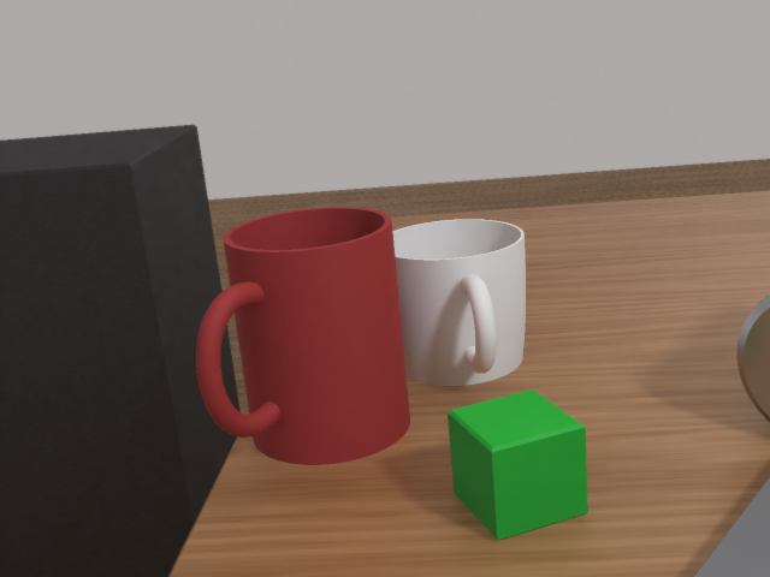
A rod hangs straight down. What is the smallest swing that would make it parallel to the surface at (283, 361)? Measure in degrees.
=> 0
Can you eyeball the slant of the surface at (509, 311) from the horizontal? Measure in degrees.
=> 87
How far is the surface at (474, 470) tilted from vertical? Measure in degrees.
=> 0
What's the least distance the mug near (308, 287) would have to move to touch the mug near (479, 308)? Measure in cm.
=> 2
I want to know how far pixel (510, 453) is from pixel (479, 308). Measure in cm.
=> 11
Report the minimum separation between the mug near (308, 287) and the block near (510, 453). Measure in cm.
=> 5
